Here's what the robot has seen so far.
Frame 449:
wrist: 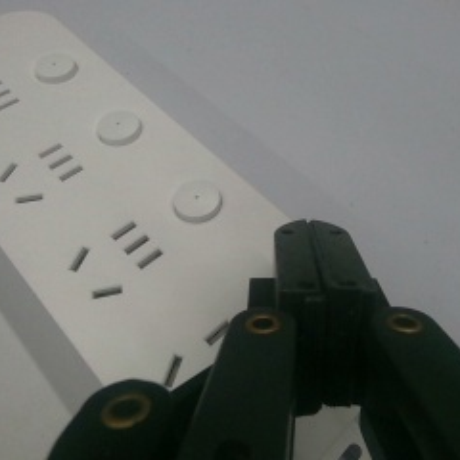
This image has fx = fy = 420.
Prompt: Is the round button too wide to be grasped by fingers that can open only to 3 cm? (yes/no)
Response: No.

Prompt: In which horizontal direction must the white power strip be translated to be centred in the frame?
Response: right

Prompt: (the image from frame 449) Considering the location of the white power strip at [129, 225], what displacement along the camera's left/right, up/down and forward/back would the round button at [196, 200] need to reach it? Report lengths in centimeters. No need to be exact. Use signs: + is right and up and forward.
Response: -2, -1, +0

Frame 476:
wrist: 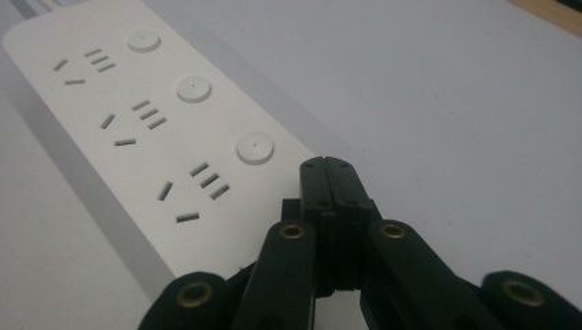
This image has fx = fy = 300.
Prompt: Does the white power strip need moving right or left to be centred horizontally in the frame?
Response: right

